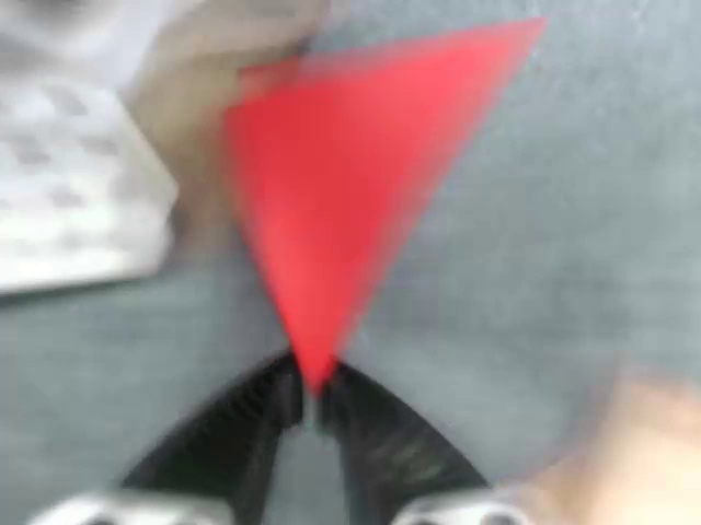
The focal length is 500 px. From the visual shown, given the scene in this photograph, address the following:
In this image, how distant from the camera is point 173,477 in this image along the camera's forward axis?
3.18 inches

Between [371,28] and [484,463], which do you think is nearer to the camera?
[371,28]

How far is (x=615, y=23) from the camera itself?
169 mm

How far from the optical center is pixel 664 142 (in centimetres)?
18.7

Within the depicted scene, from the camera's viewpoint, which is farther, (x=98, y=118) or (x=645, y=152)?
(x=645, y=152)

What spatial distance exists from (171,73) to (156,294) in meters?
0.054

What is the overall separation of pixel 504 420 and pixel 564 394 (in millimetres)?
27

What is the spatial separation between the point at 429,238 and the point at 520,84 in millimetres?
56

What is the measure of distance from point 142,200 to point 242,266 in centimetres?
2.9

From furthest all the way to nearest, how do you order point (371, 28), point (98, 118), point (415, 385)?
point (415, 385) → point (371, 28) → point (98, 118)

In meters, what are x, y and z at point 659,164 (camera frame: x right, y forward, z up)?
(0.118, 0.188, 0.035)

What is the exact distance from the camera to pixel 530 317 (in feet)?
0.552

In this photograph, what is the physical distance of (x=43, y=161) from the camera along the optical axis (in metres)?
0.112

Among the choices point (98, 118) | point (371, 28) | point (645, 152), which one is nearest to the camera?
point (98, 118)

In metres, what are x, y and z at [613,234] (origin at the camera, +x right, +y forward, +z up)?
(0.098, 0.182, 0.008)

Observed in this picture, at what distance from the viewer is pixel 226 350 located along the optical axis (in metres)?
0.134

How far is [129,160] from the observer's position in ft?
0.387

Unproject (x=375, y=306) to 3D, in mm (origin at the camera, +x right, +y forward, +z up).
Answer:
(9, 147, -15)

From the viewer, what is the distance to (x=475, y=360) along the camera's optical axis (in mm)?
162

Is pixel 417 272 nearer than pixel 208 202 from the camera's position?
No

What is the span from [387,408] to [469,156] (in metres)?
0.084

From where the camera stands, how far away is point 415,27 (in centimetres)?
13.8

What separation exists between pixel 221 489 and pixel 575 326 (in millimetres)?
141
